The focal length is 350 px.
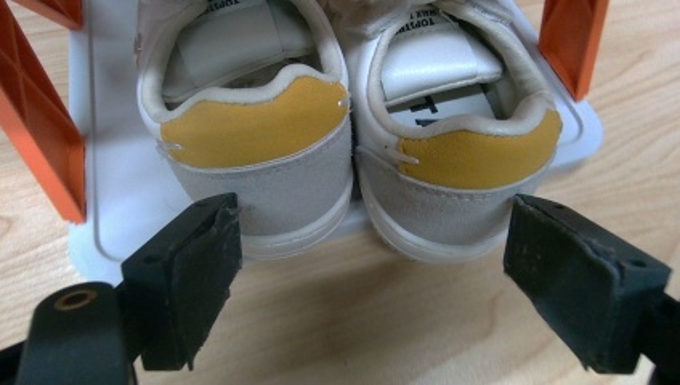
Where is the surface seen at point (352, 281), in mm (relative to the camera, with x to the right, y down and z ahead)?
(5, 37, 145)

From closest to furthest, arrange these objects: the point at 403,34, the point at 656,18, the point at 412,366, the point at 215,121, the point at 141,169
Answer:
the point at 215,121 < the point at 403,34 < the point at 412,366 < the point at 141,169 < the point at 656,18

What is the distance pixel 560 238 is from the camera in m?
0.076

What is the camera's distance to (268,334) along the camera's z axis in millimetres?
135

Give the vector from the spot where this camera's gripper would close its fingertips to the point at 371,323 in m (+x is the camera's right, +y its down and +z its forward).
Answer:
(0.003, 0.044, 0.025)

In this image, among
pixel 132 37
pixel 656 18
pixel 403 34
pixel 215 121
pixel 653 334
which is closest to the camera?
pixel 653 334

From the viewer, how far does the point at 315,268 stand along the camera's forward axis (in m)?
0.146

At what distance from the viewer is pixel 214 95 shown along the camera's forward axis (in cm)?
8.2

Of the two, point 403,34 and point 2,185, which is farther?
point 2,185

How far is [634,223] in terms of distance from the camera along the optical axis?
0.531 feet

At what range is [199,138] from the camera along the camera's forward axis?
8.5 centimetres

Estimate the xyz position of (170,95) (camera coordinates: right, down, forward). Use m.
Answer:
(-0.049, -0.028, 0.100)

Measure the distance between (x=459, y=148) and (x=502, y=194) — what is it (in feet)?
0.064

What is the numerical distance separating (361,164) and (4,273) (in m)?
0.150

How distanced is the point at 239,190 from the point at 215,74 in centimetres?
3.8

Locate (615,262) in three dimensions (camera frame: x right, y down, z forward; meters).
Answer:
(0.051, 0.013, 0.065)

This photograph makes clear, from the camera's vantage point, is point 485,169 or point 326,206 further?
point 326,206

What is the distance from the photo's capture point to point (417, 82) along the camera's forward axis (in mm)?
107

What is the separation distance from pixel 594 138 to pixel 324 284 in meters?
0.147

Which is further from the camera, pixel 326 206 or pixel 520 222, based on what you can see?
pixel 326 206

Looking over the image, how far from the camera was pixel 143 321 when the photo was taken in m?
0.067

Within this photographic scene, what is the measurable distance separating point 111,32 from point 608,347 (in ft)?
0.789

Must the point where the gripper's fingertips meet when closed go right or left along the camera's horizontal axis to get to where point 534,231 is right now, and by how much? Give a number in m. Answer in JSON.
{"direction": "right", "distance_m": 0.038}

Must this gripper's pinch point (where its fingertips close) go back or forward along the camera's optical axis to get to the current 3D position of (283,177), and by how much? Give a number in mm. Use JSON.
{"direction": "back", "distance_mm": 21}

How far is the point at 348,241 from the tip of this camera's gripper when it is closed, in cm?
4.1

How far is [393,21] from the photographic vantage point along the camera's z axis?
0.101 meters

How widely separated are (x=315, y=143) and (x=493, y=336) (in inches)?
4.28
